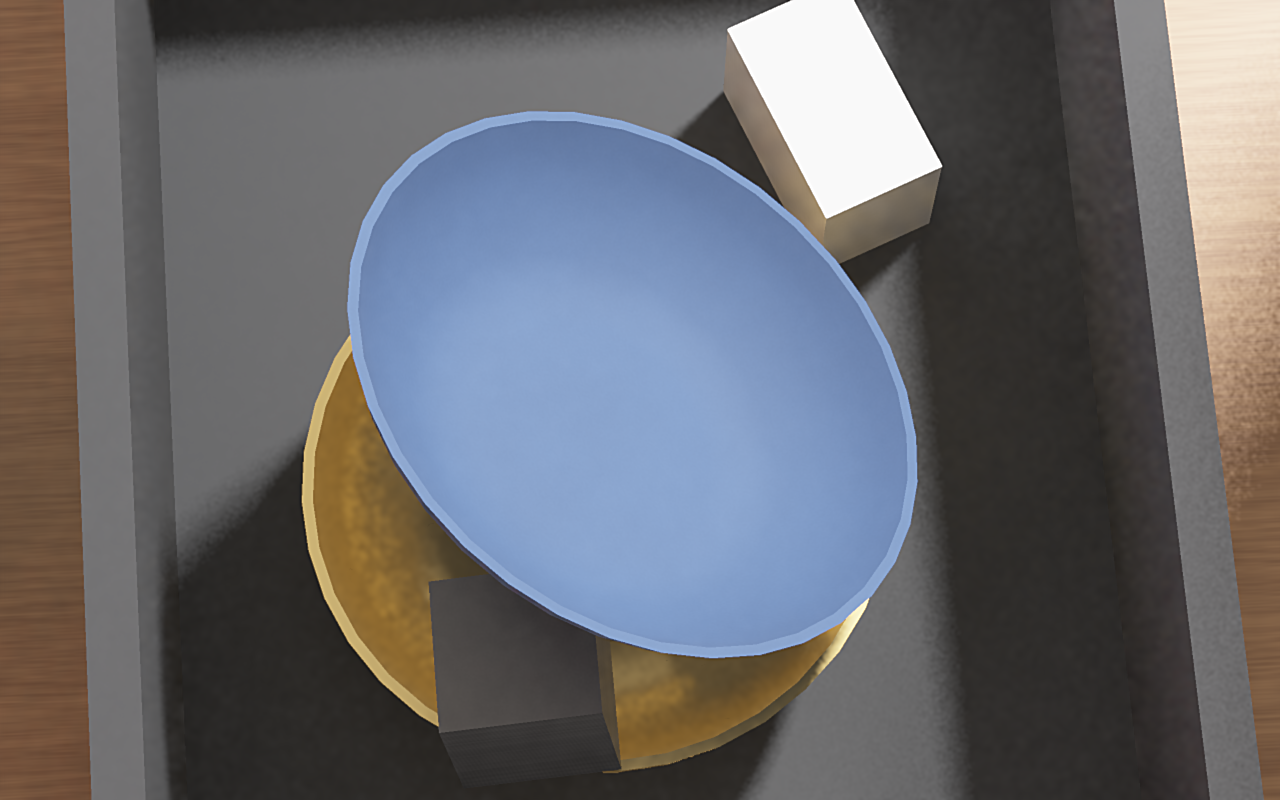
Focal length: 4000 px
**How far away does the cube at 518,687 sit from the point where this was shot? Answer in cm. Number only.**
105.1

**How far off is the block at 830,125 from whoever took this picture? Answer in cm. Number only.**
115.7

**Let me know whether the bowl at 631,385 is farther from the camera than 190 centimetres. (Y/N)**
N

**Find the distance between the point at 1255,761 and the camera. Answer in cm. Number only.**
103.1

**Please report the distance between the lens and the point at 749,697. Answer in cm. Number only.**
112.4

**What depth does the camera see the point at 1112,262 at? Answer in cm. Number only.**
113.1

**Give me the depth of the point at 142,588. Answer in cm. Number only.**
105.7

